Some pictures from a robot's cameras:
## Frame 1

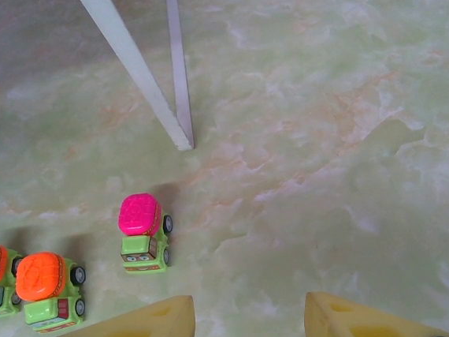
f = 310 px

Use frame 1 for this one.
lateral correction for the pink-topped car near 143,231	Left.
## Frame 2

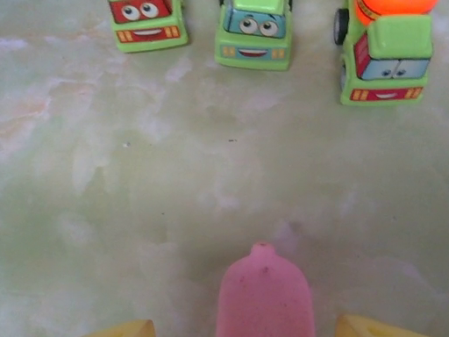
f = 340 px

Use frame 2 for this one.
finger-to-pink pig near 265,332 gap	0.6 cm.
